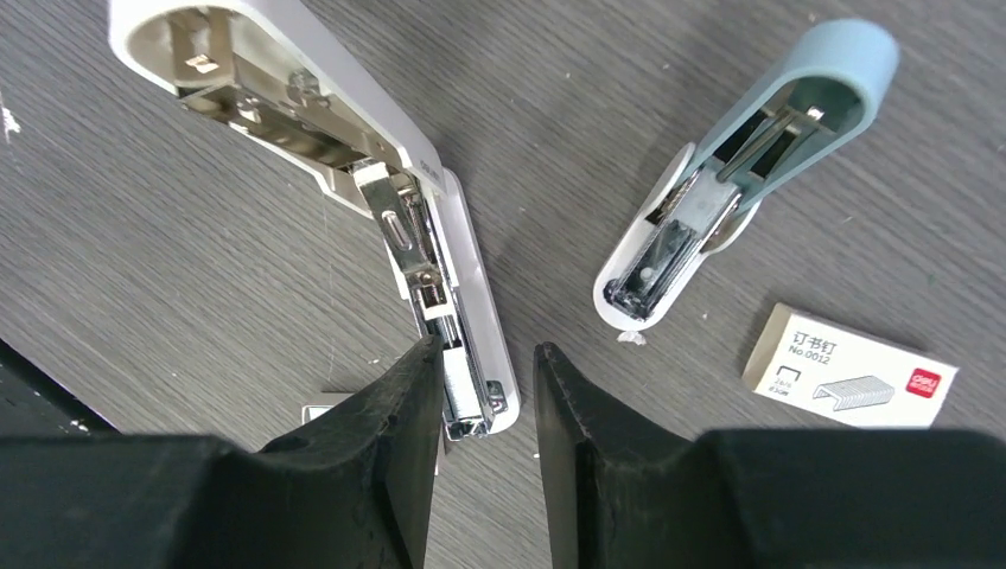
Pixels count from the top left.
- Ranking the stapler at (808, 106) and the box at (822, 368) by distance from the camera, which comes out farther?
a) the box b) the stapler
- a
- Jaw opening for the box at (822, 368)?
a) 5 cm b) 3 cm
- b
